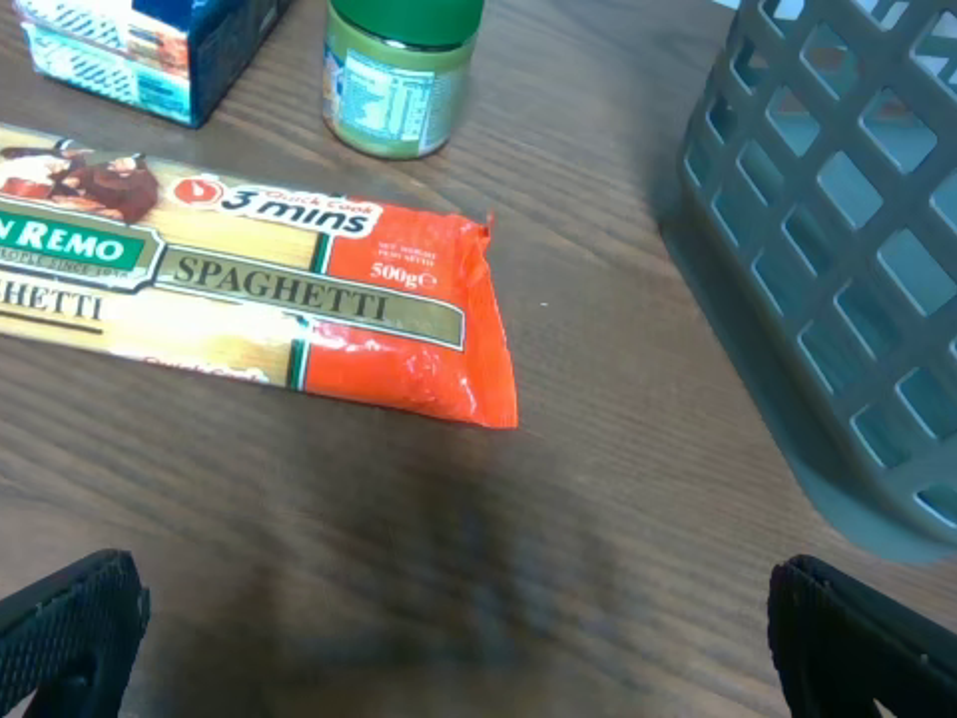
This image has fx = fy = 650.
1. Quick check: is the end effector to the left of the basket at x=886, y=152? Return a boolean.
True
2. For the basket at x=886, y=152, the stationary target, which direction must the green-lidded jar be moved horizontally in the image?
Right
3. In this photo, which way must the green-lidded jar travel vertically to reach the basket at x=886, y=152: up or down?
Down
